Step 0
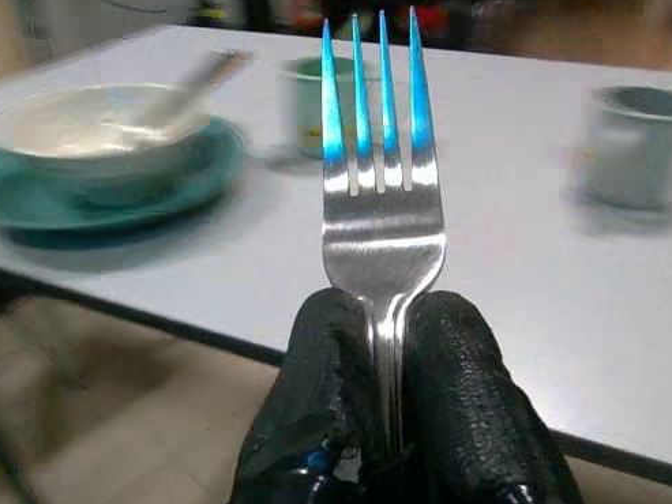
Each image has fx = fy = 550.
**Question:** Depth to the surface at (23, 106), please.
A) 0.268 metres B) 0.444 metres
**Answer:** B

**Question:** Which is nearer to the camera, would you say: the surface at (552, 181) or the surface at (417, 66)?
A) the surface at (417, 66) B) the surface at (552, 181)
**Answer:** A

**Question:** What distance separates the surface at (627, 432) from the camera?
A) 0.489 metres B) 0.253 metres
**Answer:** B

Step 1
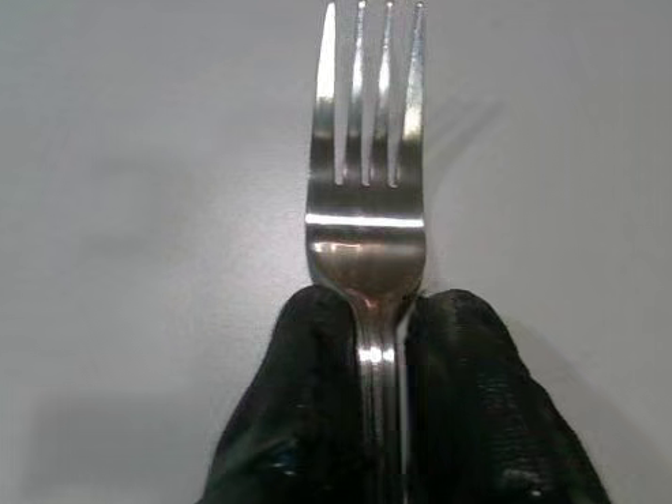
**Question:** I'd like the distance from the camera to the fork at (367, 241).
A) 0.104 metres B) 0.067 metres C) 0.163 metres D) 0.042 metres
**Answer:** A

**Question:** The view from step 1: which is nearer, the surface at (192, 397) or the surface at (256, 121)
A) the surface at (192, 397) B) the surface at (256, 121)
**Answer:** A

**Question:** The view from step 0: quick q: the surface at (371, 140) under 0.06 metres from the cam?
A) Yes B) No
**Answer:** B

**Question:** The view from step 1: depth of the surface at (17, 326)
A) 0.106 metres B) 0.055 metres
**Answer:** A

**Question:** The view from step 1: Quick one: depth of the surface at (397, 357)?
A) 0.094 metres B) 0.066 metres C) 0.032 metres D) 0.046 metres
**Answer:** A

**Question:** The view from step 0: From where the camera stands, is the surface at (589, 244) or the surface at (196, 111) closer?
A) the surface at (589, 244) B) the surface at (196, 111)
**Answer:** A

